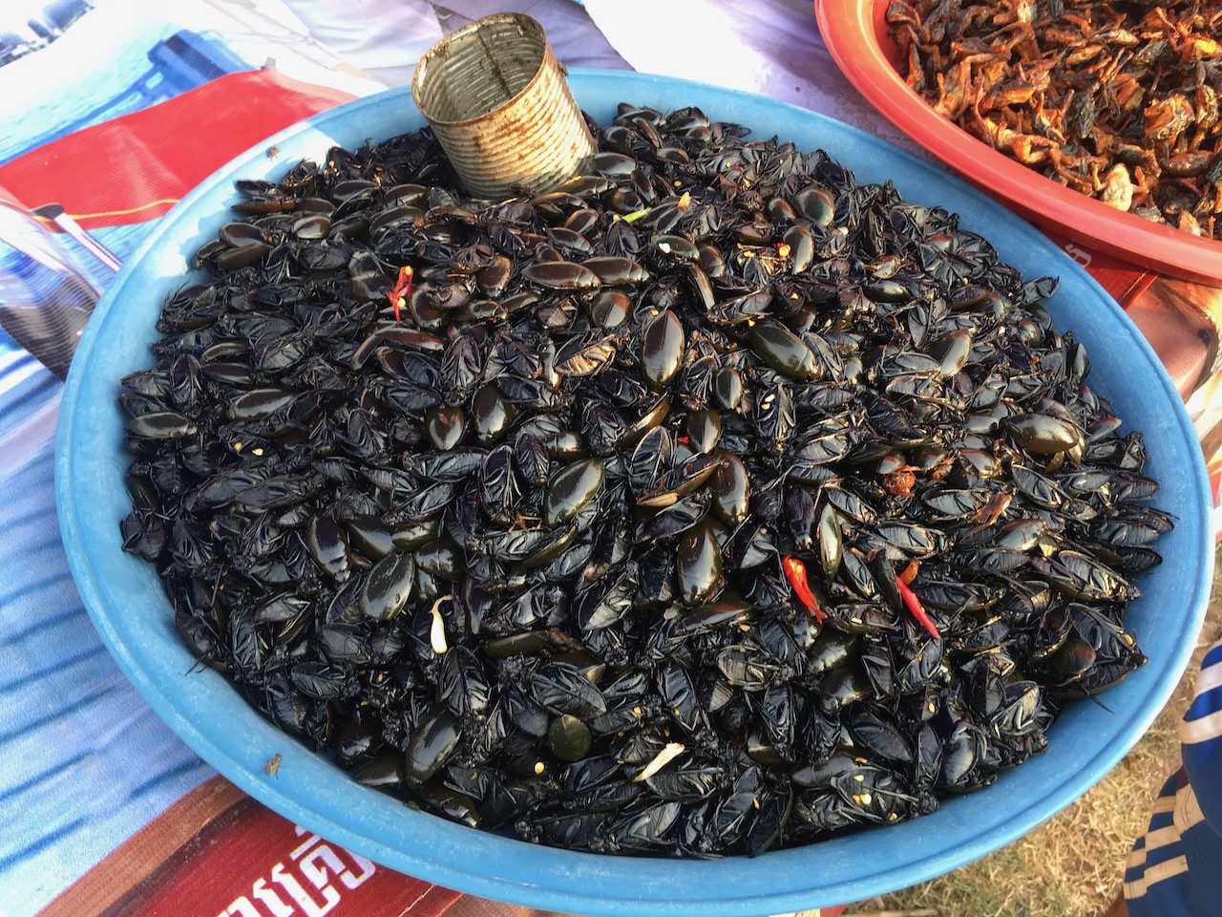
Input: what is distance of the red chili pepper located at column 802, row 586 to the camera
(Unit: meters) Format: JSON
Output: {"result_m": 0.332}
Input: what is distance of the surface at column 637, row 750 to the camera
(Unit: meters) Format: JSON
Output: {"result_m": 0.329}
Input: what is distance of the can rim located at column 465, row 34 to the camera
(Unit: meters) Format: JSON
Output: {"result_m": 0.479}
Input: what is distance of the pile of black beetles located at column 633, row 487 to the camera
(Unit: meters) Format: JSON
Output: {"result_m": 0.342}
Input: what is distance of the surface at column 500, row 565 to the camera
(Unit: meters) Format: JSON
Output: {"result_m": 0.336}
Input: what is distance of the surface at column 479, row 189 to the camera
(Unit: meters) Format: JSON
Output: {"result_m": 0.465}
